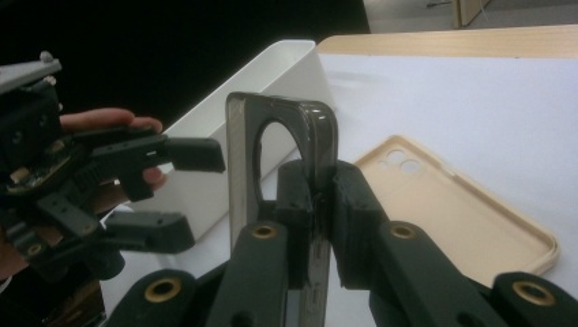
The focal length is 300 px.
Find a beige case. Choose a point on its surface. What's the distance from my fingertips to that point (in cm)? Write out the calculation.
Where the fingertips would meet: pixel (312, 186), depth ≈ 11.2 cm
Beige case: pixel (492, 241), depth ≈ 20.4 cm
Ahead = object depth − fingertip depth = 20.4 − 11.2 = 9.2 cm
Right of the fingertips ≈ 13.3 cm
Down from the fingertips ≈ 4.6 cm
Straight-line distance = √(ahead² + right² + down²) = √(9.2² + 13.3² + 4.6²) = 16.8 cm
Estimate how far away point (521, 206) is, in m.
0.213
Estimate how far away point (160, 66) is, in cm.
87.7
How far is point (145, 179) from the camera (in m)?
0.220
